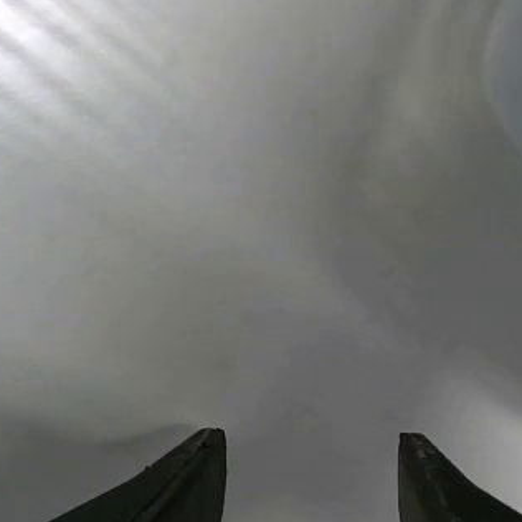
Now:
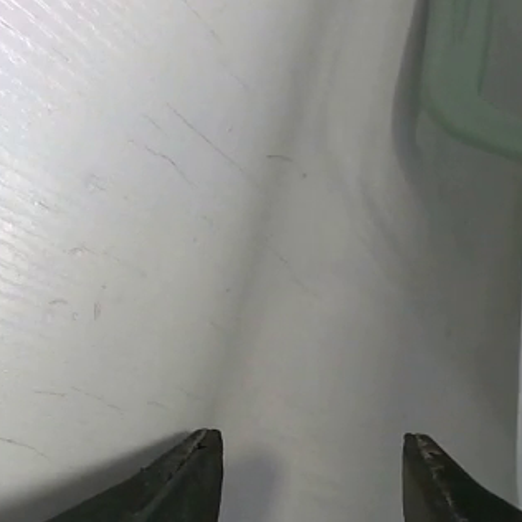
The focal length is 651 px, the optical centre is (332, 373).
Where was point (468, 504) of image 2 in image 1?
on the gripper
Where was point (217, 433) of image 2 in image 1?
on the gripper
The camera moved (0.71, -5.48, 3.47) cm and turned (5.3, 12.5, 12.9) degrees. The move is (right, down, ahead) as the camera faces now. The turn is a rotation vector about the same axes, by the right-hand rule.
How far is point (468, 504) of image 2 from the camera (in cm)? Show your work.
In image 1: it moves with the camera, so can't triangulate
Depth by eye ≈ 9.8 cm
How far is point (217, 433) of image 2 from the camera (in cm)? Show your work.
In image 1: it moves with the camera, so can't triangulate
Depth by eye ≈ 14.6 cm
